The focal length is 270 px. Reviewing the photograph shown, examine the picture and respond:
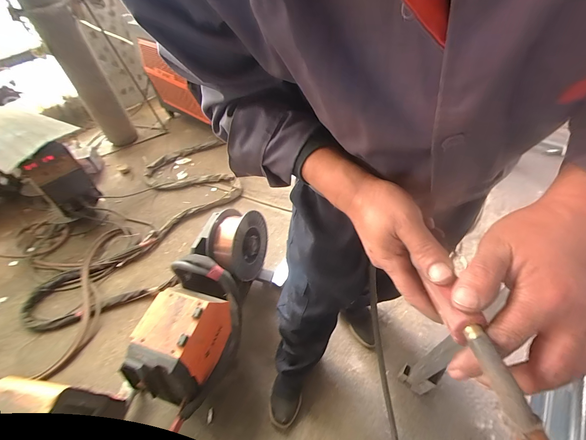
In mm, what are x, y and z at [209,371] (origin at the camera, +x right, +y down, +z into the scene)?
(-260, 470, 852)

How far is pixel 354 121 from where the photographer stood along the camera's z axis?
0.761 feet

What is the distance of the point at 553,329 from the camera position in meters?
0.185

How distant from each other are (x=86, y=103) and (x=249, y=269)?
2242 mm

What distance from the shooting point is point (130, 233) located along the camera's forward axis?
59.37 inches

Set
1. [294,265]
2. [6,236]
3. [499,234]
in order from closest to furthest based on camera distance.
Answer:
[499,234], [294,265], [6,236]

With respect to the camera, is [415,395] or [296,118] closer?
[296,118]

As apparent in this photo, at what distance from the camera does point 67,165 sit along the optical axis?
4.793 feet

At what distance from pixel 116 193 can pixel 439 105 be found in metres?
1.919

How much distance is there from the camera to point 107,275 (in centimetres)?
134.7

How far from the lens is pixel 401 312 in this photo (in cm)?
113.6

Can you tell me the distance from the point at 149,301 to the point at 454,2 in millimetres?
1430

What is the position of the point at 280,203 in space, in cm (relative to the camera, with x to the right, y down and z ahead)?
(-7.3, -9.6, 158.4)

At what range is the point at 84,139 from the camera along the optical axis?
2038mm

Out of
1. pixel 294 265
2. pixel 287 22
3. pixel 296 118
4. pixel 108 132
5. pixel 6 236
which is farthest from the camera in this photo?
pixel 108 132

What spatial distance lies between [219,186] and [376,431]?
55.73 inches

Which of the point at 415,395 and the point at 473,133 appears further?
the point at 415,395

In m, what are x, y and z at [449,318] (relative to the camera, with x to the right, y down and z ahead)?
(0.116, 0.073, 0.204)

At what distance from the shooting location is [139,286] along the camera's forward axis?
1.322 metres

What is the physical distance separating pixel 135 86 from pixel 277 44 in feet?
8.597

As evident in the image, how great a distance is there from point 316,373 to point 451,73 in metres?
1.086

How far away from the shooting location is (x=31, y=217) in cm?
154.7

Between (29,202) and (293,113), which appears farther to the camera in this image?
(29,202)
